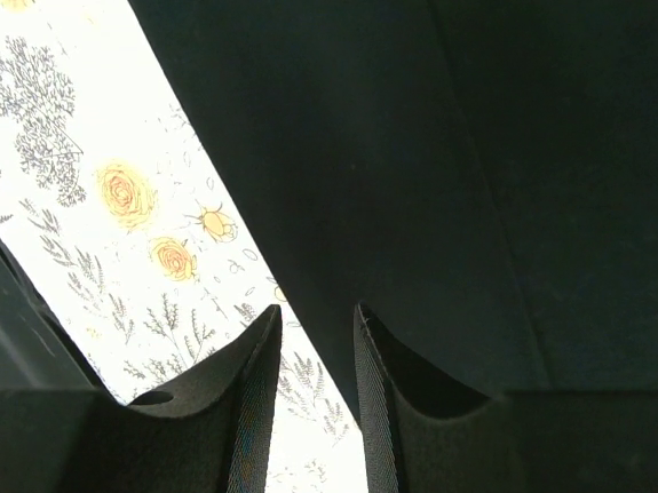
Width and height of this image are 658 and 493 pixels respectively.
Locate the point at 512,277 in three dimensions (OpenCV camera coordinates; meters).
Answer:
(0.077, 0.013, 0.189)

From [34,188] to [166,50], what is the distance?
4.82 inches

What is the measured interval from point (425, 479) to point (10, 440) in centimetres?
4.5

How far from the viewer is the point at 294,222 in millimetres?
208

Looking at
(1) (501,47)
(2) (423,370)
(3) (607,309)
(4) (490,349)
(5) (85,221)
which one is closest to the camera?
(2) (423,370)

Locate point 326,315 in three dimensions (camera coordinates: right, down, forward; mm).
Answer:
(-1, 34, 225)

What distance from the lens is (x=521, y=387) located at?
0.211 m

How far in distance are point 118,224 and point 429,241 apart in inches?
6.50

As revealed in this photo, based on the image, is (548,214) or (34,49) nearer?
(548,214)

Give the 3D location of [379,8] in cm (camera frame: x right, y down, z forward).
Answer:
(1.8, -8.5, 16.1)

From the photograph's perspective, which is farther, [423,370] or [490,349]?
[490,349]

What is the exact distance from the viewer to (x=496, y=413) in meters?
0.035

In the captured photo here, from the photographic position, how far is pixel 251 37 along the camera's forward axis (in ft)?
0.587

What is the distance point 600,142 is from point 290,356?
175mm

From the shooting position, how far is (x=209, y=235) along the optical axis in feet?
0.744

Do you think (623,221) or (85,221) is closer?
(623,221)

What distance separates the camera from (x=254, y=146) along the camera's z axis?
176 mm

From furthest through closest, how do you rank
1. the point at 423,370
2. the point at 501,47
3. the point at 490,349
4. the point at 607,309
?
the point at 490,349 → the point at 607,309 → the point at 501,47 → the point at 423,370

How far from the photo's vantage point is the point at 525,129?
0.164m

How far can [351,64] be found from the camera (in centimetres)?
17.2

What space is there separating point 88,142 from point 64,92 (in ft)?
0.083

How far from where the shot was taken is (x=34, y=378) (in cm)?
33.1
